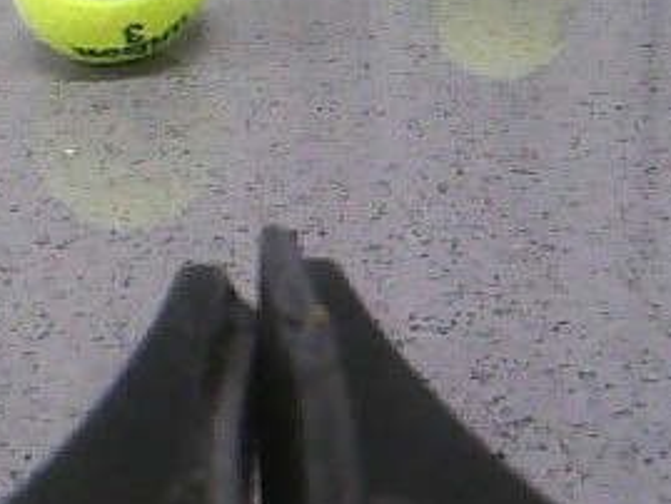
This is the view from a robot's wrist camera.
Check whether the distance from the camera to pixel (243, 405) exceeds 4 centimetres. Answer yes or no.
yes
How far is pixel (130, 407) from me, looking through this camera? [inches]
3.6 inches
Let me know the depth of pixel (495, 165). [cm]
34.9 centimetres
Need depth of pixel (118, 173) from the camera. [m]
0.357 metres
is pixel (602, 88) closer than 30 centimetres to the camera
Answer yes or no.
no
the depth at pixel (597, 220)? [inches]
12.6 inches
